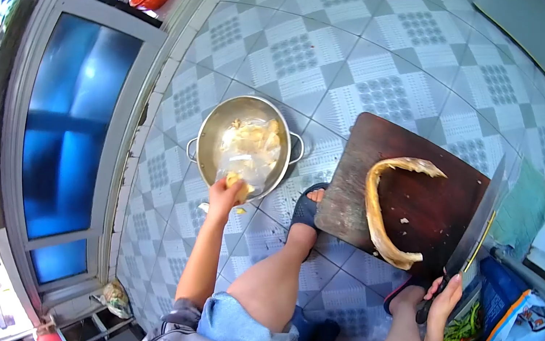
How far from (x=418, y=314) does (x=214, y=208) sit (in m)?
0.509

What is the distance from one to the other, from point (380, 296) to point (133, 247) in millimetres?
1137

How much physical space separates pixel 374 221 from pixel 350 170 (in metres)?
0.117

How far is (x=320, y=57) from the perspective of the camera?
1.958ft

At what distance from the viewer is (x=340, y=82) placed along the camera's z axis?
0.584m

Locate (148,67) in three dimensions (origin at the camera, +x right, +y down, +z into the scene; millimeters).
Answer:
(-482, -413, 714)

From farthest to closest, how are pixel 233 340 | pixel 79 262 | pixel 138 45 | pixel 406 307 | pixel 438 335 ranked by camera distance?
pixel 79 262 → pixel 138 45 → pixel 406 307 → pixel 438 335 → pixel 233 340

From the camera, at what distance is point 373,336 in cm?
50.3

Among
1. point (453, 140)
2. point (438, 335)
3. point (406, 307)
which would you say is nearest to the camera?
point (438, 335)

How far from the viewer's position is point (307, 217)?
1.872 feet

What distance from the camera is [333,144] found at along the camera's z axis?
0.598m

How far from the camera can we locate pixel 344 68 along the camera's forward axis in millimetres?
575

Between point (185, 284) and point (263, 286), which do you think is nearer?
point (263, 286)

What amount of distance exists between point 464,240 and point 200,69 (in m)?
0.949

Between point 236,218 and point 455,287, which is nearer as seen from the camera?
point 455,287

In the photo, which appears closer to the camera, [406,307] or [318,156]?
[406,307]

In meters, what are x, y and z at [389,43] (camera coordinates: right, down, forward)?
(0.344, -0.387, 0.520)

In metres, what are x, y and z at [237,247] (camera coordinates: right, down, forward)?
(-0.116, 0.252, 0.706)

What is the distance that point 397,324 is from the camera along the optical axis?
0.351 metres

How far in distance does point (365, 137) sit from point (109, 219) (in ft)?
3.818

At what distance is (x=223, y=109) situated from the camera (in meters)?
0.648

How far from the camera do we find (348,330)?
1.871 feet

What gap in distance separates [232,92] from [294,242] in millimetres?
516
